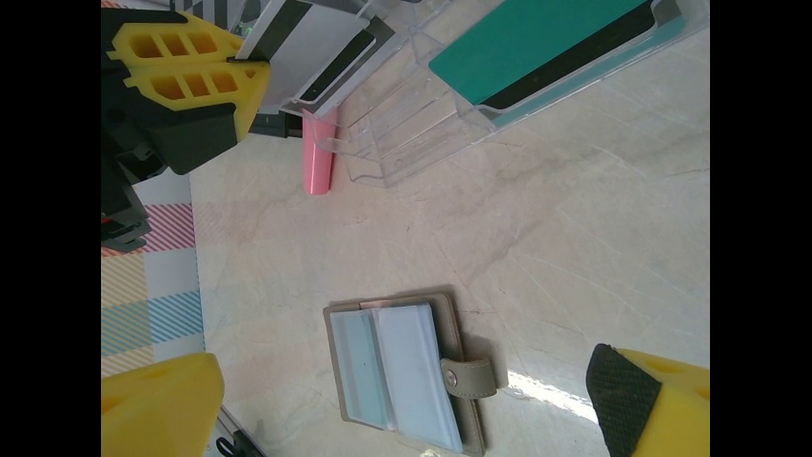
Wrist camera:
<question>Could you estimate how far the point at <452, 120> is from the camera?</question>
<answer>22.8 cm.</answer>
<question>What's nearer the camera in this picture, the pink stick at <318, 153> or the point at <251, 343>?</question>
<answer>The pink stick at <318, 153>.</answer>
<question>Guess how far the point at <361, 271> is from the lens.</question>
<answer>31.3 cm.</answer>
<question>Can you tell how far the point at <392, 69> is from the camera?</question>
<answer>26.2 cm.</answer>
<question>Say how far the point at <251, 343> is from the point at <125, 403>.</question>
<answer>49.6 cm.</answer>
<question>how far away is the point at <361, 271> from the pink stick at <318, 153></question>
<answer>10.4 cm.</answer>
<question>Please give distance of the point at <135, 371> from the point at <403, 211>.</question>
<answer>20.3 cm.</answer>
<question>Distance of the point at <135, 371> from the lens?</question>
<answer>7.9 cm.</answer>
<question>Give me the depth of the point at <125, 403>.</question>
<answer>6.6 cm.</answer>
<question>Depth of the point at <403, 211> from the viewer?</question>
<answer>26.9 cm.</answer>
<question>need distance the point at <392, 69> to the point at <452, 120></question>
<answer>6.8 cm.</answer>
